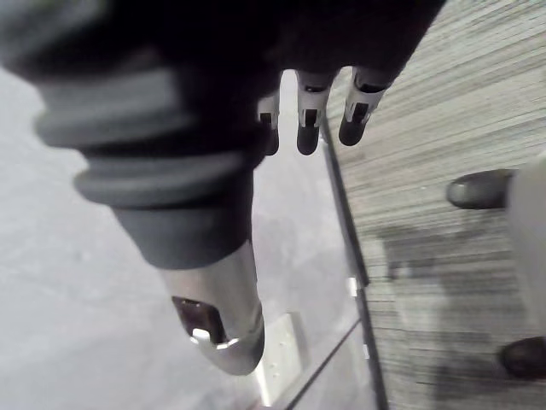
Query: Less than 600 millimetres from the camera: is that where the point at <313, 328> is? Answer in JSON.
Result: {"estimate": true}
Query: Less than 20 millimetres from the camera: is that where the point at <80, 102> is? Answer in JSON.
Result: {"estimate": false}
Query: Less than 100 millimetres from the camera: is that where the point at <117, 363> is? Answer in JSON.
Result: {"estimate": false}
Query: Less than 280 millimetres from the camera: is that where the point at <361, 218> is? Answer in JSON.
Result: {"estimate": false}
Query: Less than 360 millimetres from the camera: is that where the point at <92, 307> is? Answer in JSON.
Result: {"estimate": true}
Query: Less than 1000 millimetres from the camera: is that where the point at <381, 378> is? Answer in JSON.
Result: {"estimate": true}
